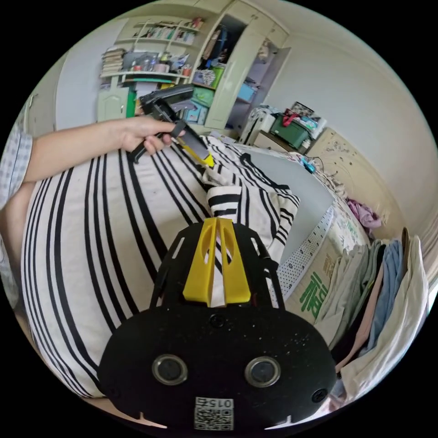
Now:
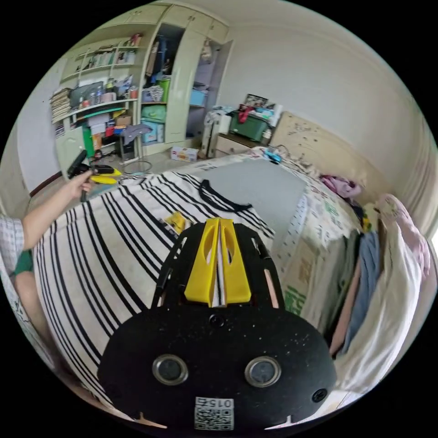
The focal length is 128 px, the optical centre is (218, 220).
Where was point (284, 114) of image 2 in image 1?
[327, 130]
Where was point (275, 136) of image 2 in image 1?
[314, 148]
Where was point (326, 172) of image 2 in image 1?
[354, 197]
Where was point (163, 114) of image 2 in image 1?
[210, 98]
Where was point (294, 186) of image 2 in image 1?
[324, 195]
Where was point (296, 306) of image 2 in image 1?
[319, 296]
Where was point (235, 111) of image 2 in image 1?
[281, 113]
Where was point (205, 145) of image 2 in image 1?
[243, 138]
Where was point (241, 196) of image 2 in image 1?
[278, 179]
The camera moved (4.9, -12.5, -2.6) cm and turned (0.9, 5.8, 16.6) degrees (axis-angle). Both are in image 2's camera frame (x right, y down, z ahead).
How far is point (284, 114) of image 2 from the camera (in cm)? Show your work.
In image 1: (327, 130)
Lens distortion: too large to triangulate
Estimated depth ≈ 142.8 cm
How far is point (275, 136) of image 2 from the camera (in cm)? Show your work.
In image 1: (314, 148)
Lens distortion: too large to triangulate
Estimated depth ≈ 165.2 cm
